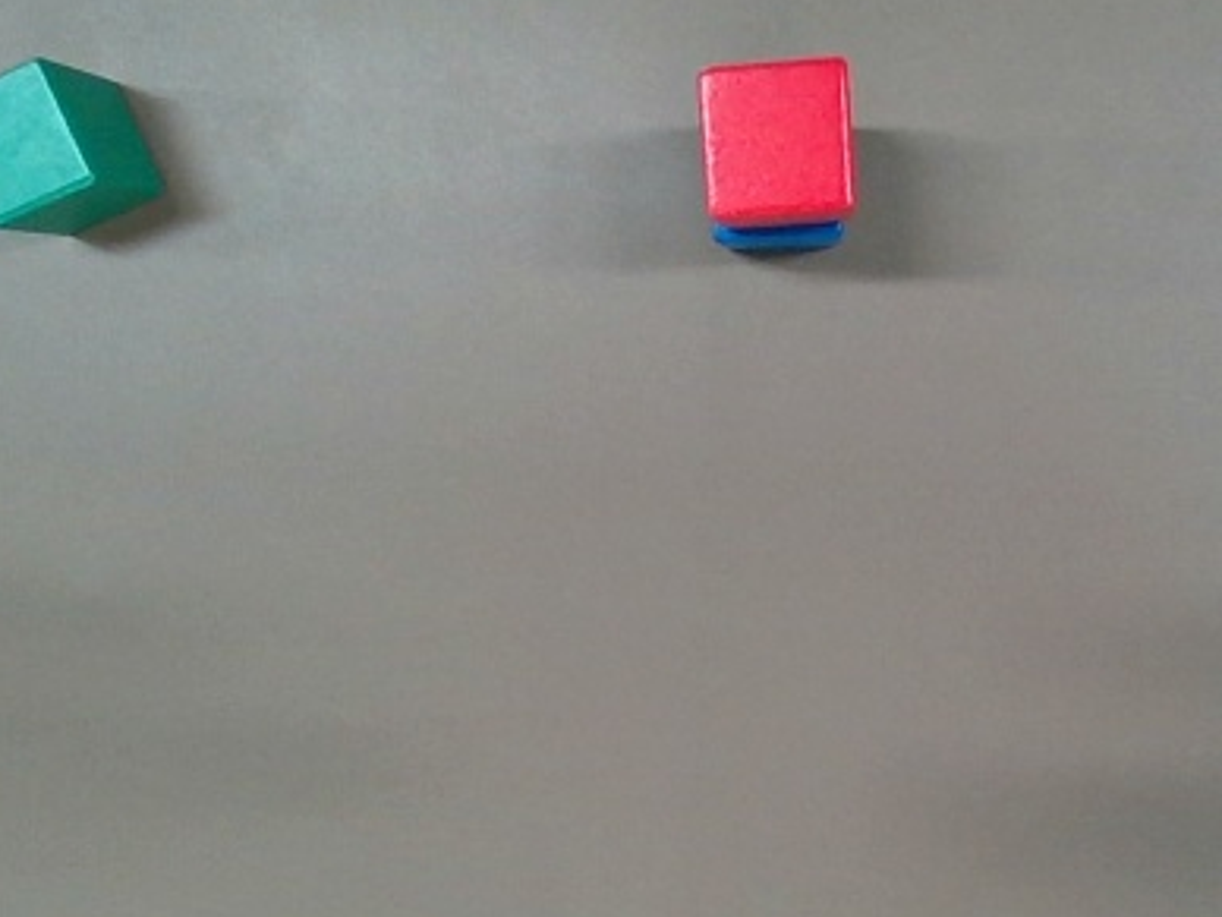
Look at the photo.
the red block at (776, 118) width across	49 mm.
